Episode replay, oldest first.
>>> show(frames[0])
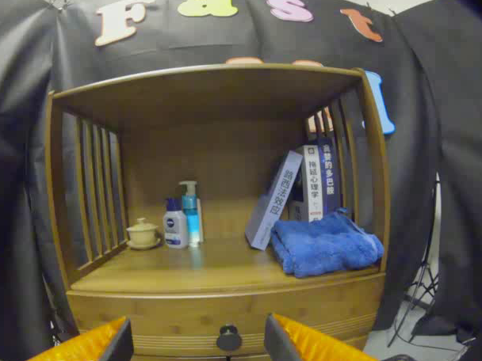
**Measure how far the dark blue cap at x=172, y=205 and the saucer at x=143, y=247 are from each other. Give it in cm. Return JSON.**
{"estimate_cm": 14.1}

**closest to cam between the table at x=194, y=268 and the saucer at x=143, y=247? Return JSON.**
{"estimate": "table"}

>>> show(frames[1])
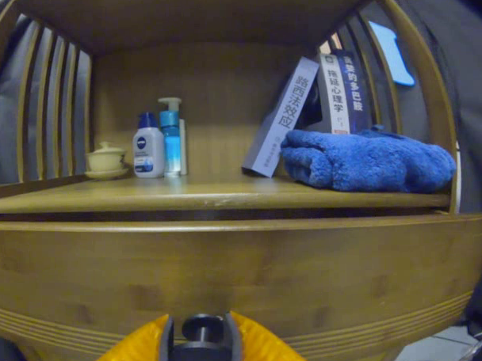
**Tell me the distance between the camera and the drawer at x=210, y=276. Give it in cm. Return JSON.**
{"estimate_cm": 12.8}

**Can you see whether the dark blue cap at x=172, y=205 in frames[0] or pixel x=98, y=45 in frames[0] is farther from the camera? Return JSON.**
{"estimate": "pixel x=98, y=45 in frames[0]"}

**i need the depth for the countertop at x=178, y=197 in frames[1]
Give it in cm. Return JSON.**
{"estimate_cm": 18.6}

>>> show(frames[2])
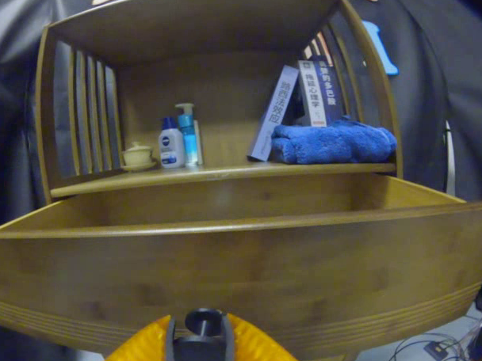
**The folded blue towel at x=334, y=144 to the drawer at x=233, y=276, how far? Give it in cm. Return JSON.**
{"estimate_cm": 26.4}

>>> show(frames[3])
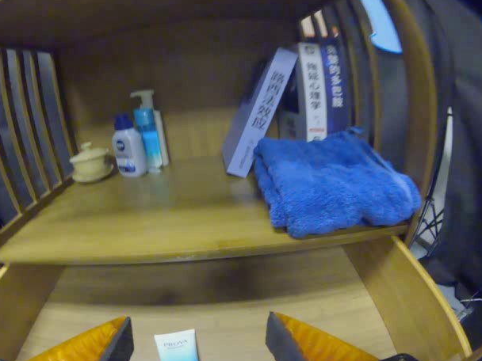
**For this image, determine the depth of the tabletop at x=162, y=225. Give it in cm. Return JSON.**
{"estimate_cm": 28.5}

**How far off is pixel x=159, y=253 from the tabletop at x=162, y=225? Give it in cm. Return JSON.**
{"estimate_cm": 5.7}

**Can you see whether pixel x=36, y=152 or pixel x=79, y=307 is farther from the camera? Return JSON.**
{"estimate": "pixel x=36, y=152"}

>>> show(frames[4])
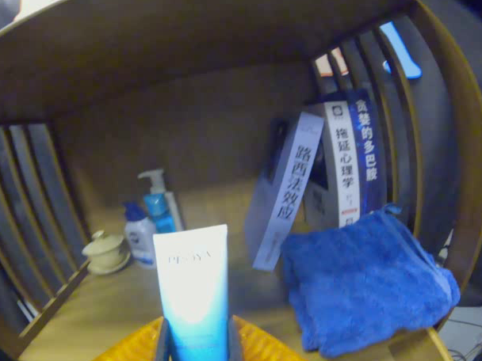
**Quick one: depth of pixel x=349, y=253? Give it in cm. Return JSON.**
{"estimate_cm": 26.2}

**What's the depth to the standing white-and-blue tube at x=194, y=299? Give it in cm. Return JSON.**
{"estimate_cm": 11.8}

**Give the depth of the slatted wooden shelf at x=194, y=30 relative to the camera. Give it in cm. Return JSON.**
{"estimate_cm": 24.9}

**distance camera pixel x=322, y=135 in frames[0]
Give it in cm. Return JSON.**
{"estimate_cm": 63.0}

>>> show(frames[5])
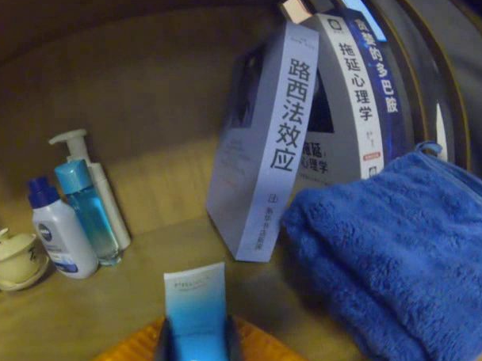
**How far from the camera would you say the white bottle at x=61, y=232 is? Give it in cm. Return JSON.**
{"estimate_cm": 21.1}

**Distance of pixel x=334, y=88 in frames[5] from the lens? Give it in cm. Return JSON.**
{"estimate_cm": 21.6}

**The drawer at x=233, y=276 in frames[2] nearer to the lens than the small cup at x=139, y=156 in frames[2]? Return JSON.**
{"estimate": true}

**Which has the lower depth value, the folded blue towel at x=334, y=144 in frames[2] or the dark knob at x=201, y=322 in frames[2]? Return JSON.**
{"estimate": "dark knob"}

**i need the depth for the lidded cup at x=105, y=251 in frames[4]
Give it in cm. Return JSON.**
{"estimate_cm": 38.2}

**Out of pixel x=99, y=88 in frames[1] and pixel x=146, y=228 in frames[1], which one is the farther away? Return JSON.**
{"estimate": "pixel x=99, y=88 in frames[1]"}

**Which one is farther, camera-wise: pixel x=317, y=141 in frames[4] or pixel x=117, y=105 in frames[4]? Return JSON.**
{"estimate": "pixel x=117, y=105 in frames[4]"}

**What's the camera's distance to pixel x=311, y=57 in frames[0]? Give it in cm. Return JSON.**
{"estimate_cm": 86.1}

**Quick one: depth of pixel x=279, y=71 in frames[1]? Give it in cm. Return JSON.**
{"estimate_cm": 55.6}

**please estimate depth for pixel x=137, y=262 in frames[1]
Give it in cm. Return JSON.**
{"estimate_cm": 12.3}

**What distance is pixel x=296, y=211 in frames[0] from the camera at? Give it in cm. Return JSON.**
{"estimate_cm": 62.8}

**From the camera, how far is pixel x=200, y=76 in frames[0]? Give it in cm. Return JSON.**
{"estimate_cm": 40.4}

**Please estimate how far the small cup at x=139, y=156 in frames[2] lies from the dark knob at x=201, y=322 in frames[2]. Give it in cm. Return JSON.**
{"estimate_cm": 51.5}

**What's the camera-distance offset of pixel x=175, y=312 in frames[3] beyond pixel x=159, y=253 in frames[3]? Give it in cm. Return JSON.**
{"estimate_cm": 4.3}

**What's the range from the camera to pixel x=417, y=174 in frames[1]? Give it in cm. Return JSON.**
{"estimate_cm": 20.7}

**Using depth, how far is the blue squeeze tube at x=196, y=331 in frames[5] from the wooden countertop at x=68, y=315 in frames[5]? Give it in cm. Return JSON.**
{"estimate_cm": 15.1}

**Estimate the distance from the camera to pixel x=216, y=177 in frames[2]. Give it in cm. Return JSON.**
{"estimate_cm": 32.7}

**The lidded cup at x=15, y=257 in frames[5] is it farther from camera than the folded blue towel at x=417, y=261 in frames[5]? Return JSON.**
{"estimate": true}

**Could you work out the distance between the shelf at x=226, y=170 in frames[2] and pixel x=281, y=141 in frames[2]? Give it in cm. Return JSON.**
{"estimate_cm": 10.6}

